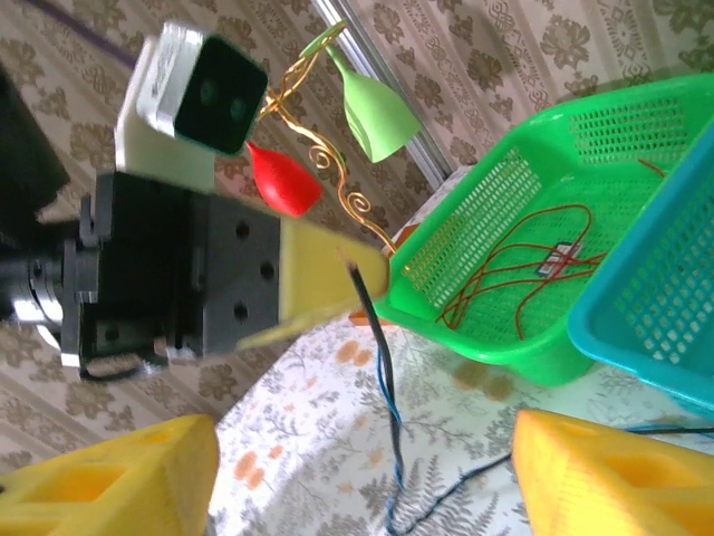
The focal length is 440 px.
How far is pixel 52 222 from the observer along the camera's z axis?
0.200 metres

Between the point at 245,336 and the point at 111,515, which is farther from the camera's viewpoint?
the point at 245,336

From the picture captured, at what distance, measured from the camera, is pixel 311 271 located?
14.5 cm

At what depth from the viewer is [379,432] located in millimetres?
476

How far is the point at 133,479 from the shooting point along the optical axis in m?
0.066

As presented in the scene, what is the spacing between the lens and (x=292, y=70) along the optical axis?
0.519 m

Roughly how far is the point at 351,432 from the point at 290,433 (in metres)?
0.108

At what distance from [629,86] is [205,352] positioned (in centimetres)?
59.9

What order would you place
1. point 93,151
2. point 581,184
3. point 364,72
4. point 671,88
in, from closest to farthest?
point 671,88, point 581,184, point 93,151, point 364,72

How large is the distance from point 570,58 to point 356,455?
55.6 centimetres

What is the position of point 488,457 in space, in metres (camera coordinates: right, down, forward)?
(0.112, 0.165, 0.378)

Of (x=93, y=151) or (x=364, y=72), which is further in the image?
(x=364, y=72)

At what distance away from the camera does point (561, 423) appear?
0.083 metres

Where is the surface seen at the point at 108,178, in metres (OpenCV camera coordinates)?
(-0.083, -0.030, 0.143)

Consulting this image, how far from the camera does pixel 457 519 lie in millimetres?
353

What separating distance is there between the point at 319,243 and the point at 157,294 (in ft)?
0.212

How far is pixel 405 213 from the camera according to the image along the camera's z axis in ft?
3.009
